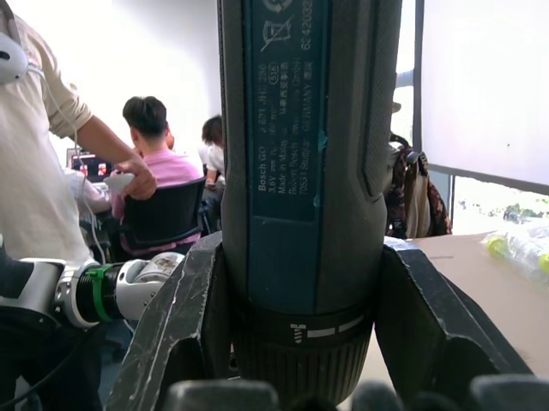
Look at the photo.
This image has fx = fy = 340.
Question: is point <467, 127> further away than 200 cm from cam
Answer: no

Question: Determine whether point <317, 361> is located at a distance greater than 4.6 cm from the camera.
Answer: yes

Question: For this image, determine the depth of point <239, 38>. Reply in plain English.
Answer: Roughly 6.0 cm.

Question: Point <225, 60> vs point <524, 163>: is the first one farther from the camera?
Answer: no

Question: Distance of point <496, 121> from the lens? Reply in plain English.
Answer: The camera is 102.5 cm from point <496, 121>.

